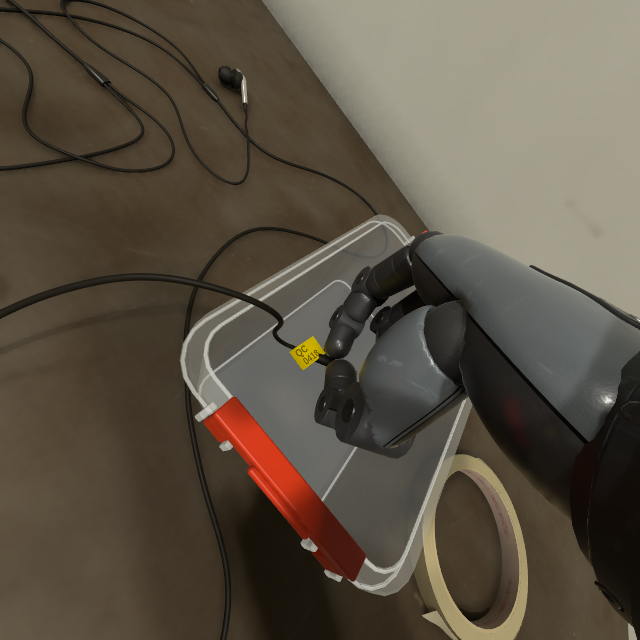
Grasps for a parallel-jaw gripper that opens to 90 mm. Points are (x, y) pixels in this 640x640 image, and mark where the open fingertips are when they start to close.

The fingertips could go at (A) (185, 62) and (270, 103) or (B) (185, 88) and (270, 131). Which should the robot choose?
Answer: A

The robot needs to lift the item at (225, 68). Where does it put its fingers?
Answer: [[188, 63], [269, 105]]

